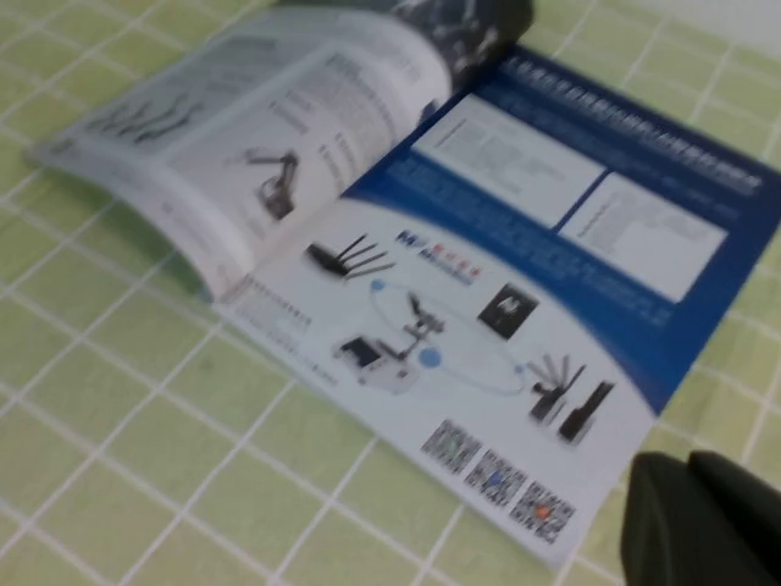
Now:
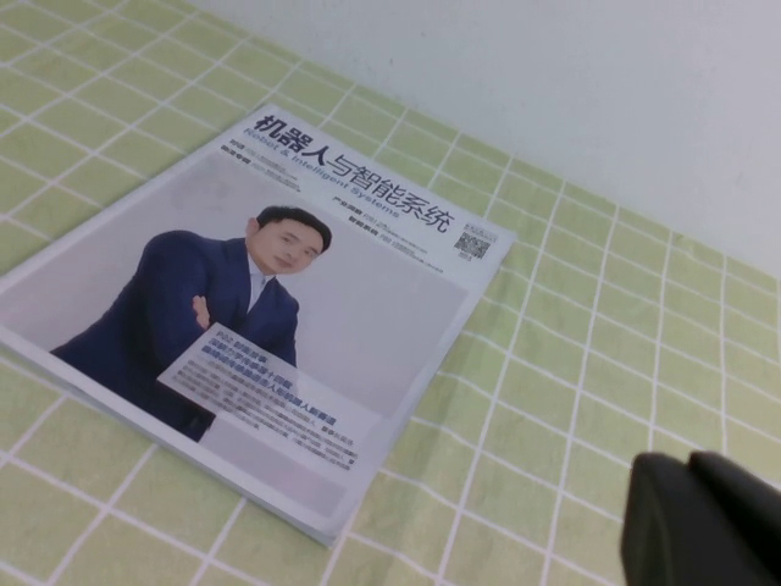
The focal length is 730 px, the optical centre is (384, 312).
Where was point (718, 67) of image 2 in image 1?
out of view
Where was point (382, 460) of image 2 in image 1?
[618, 473]
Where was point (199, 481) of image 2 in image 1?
[420, 480]
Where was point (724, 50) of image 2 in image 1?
out of view
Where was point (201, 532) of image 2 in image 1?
[420, 537]
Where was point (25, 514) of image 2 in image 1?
[260, 502]
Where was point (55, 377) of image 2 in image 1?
[289, 360]
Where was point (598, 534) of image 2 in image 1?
out of view
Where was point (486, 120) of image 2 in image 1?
out of view
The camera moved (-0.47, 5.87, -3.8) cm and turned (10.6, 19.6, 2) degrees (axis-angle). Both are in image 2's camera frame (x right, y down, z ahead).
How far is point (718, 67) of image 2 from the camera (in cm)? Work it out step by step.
Same point in image 1: out of view, so can't triangulate
Depth ≈ 53.0 cm
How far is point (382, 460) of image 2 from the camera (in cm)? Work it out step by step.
Same point in image 1: (618, 473)
Lens distortion: small
Without the rotation = (618, 473) rotated by (-10.6, -19.6, -2) degrees = (374, 607)
Shift in y = 607 - 460 = 147 px
Pixels from centre = 607 - 312 = 295 px
Depth = (focal length · move down - pixels from centre · move ahead) / shift = (730 · 5.87 - 295 · (-3.8)) / 147 = (4285.1 - (-1121)) / 147 = 5406.1 / 147 = 36.8 cm
